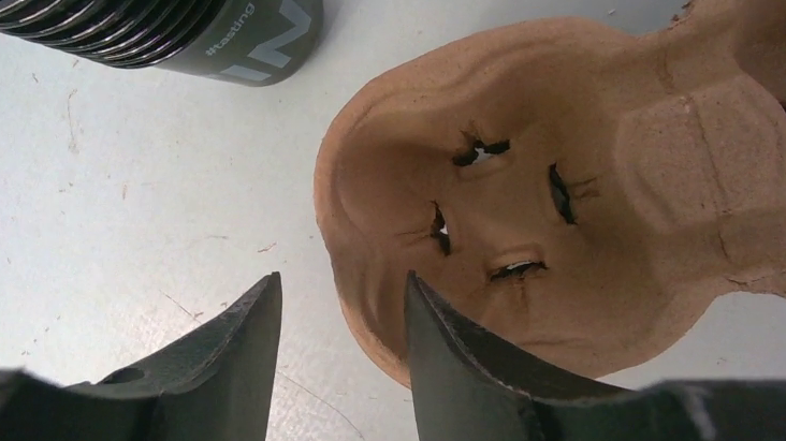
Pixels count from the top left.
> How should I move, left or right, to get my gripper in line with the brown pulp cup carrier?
right
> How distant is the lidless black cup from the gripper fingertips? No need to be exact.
95 millimetres
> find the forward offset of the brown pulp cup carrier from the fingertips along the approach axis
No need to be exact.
29 millimetres
